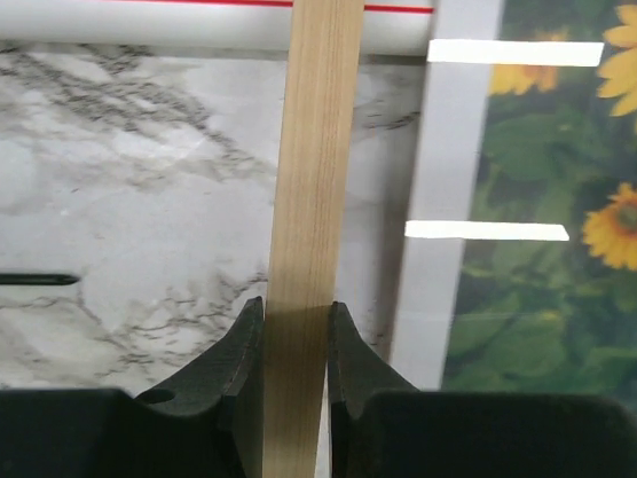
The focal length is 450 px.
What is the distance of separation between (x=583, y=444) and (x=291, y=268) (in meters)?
0.105

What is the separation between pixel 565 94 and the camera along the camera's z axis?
17.9 centimetres

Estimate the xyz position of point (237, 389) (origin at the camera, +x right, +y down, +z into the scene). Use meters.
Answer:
(-0.014, 0.026, 0.077)

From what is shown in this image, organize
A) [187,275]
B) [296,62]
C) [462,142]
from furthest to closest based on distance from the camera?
[187,275] > [462,142] > [296,62]

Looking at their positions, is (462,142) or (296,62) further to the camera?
(462,142)

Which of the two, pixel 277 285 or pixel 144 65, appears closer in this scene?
pixel 277 285

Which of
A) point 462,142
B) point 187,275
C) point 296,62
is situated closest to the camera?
point 296,62

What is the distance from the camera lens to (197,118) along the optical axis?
200 millimetres

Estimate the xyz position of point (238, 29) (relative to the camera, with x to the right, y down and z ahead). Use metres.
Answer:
(-0.031, -0.081, 0.176)

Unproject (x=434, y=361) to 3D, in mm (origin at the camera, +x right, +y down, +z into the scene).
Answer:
(53, 56, 204)

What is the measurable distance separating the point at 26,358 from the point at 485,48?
0.797ft

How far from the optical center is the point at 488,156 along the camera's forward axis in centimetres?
18.3

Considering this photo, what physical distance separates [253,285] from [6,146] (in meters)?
0.124

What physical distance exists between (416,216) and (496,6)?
0.277 feet

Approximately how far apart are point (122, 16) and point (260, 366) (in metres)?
0.149

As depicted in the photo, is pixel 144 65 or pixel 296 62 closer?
pixel 296 62

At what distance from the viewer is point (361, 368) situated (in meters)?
0.089

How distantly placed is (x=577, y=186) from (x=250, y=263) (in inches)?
5.76

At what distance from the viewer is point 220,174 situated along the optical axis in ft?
0.666

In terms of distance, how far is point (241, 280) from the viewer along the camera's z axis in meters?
0.210

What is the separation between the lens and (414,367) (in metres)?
0.204

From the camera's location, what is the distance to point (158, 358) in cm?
21.3

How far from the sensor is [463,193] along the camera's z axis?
18.6 cm
